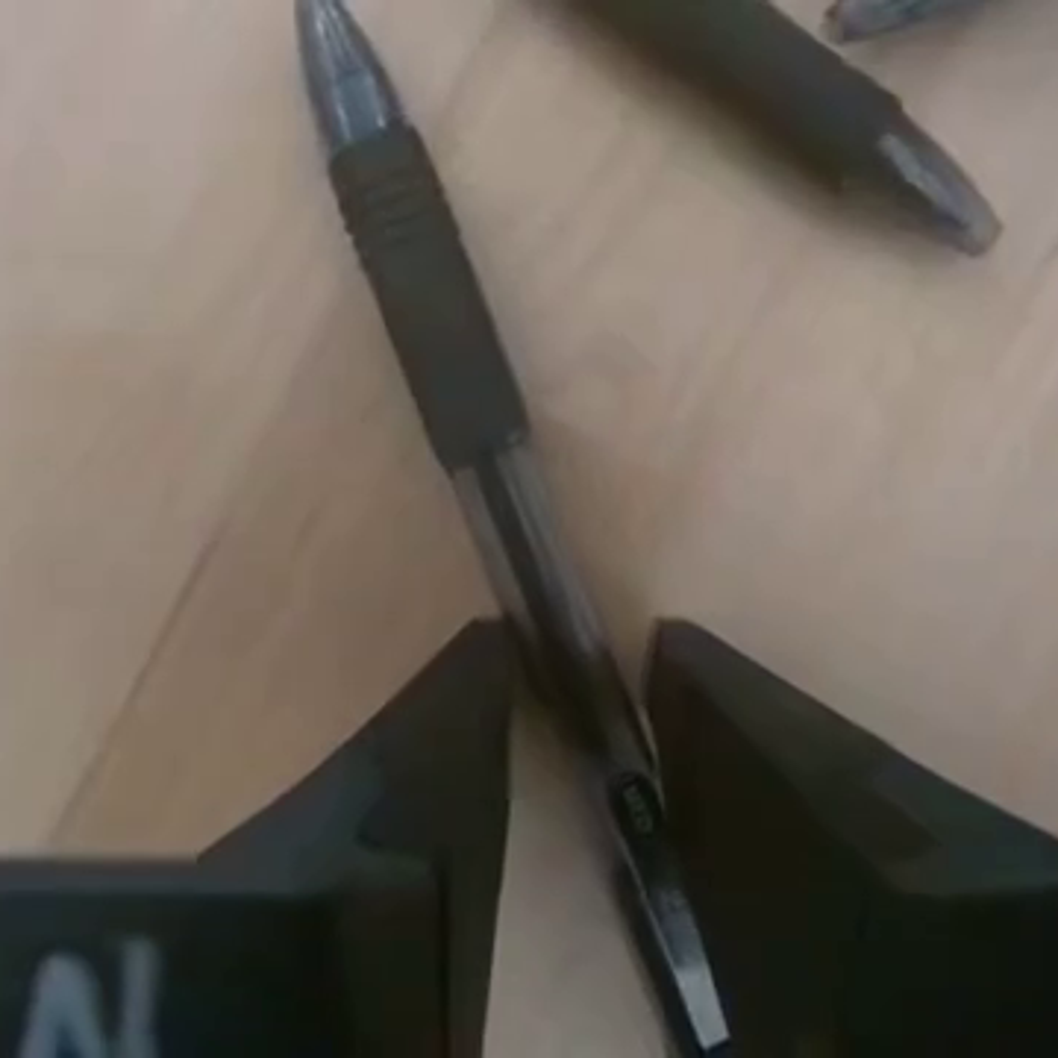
> how long is the thing, the black rubber grip at pixel x=404, y=230
Options: 5 cm | 2 cm | 3 cm | 7 cm
3 cm
> Looking at this photo, what's the depth of the black rubber grip at pixel x=404, y=230?
Options: 6 cm | 9 cm
9 cm
